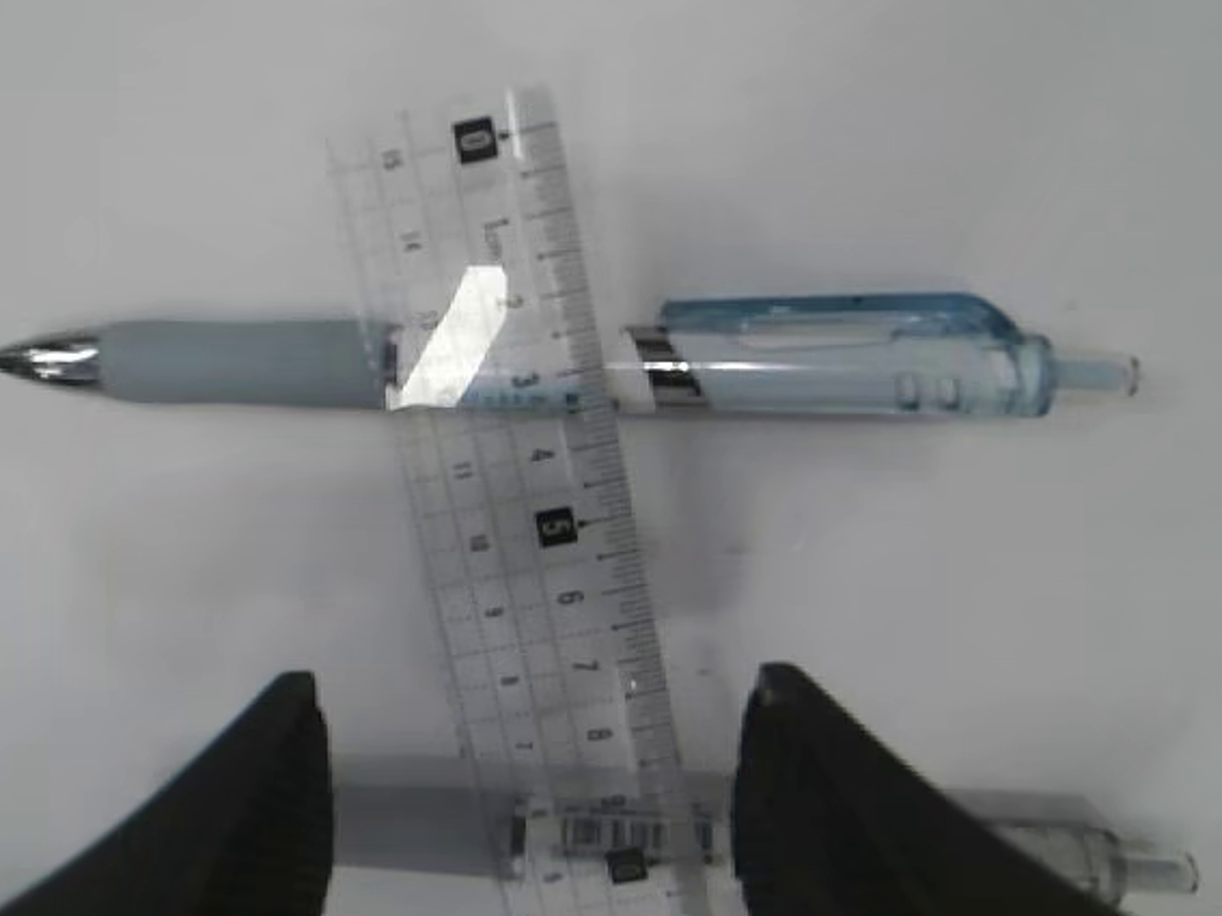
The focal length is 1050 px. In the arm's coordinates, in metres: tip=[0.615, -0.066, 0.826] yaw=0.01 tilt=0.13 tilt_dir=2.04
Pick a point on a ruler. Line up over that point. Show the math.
Ruler: at (544, 559)
Going straight down, the gripper lands at: (534, 595)
Gap right in the picture: about 0.001 m
Gap up in the picture: about 0.005 m
Picture right, in the arm's axes = (cos(yaw), sin(yaw)) = (cos(0.01), sin(0.01)) = (1.000, 0.010)
Picture up, in the arm's axes = (-sin(yaw), cos(yaw)) = (-0.010, 1.000)
Move = gap right * picture right + gap up * picture up = 0.001 * (1.000, 0.010) + 0.005 * (-0.010, 1.000) = (0.001, 0.005) m
Target = tip + move = (0.615, -0.066) + (0.001, 0.005) = (0.616, -0.061) m
Length of the move = sqrt(0.001^2 + 0.005^2) = 0.005 m
Lined up before the move (within 0.02 m)? 0.005 < 0.02, so yes
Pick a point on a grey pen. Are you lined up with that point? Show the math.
Grey pen: at (466, 830)
Going straight down, the gripper lands at: (534, 595)
Gap right in the picture: about -0.009 m
Gap up in the picture: about -0.034 m
Picture right, in the arm's axes = (cos(yaw), sin(yaw)) = (cos(0.01), sin(0.01)) = (1.000, 0.010)
Picture up, in the arm's axes = (-sin(yaw), cos(yaw)) = (-0.010, 1.000)
Move = gap right * picture right + gap up * picture up = -0.009 * (1.000, 0.010) + (-0.034) * (-0.010, 1.000) = (-0.009, -0.034) m
Target = tip + move = (0.615, -0.066) + (-0.009, -0.034) = (0.606, -0.100) m
Length of the move = sqrt((-0.009)^2 + (-0.034)^2) = 0.035 m
Lined up (within 0.02 m)? 0.035 >= 0.02, so no
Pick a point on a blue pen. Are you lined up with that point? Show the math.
Blue pen: at (307, 365)
Going straight down, the gripper lands at: (534, 595)
Gap right in the picture: about -0.031 m
Gap up in the picture: about 0.032 m
Picture right, in the arm's axes = (cos(yaw), sin(yaw)) = (cos(0.01), sin(0.01)) = (1.000, 0.010)
Picture up, in the arm's axes = (-sin(yaw), cos(yaw)) = (-0.010, 1.000)
Move = gap right * picture right + gap up * picture up = -0.031 * (1.000, 0.010) + 0.032 * (-0.010, 1.000) = (-0.031, 0.032) m
Target = tip + move = (0.615, -0.066) + (-0.031, 0.032) = (0.584, -0.034) m
Length of the move = sqrt((-0.031)^2 + 0.032^2) = 0.045 m
Lined up (within 0.02 m)? 0.045 >= 0.02, so no
